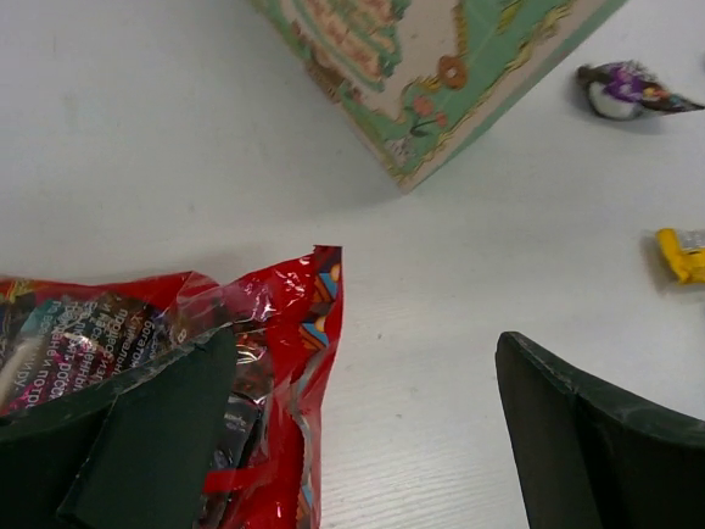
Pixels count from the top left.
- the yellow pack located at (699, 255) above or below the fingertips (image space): above
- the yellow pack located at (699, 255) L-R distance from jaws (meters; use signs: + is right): 0.290
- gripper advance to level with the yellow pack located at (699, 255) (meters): 0.212
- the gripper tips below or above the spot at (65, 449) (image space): above
